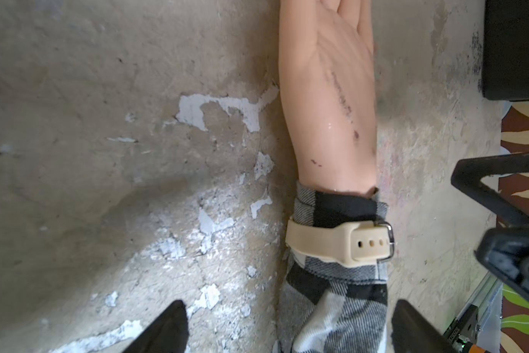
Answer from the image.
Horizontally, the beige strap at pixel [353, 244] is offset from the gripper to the right.
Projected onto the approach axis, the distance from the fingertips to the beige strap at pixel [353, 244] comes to 1.4 in.
